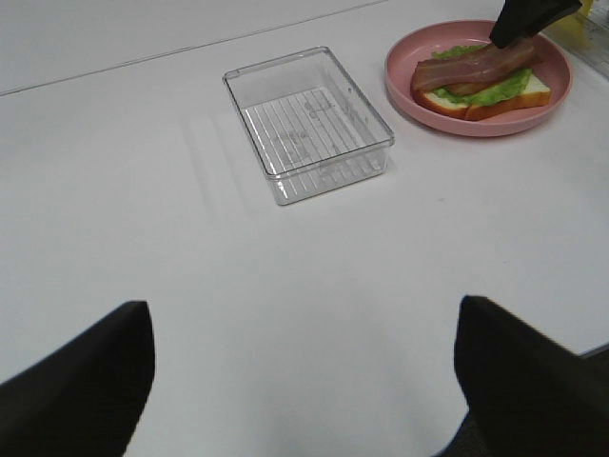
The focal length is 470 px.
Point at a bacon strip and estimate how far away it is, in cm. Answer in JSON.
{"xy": [489, 64], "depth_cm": 53.4}
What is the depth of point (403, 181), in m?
0.487
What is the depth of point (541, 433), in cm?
8.3
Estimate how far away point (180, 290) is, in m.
0.419
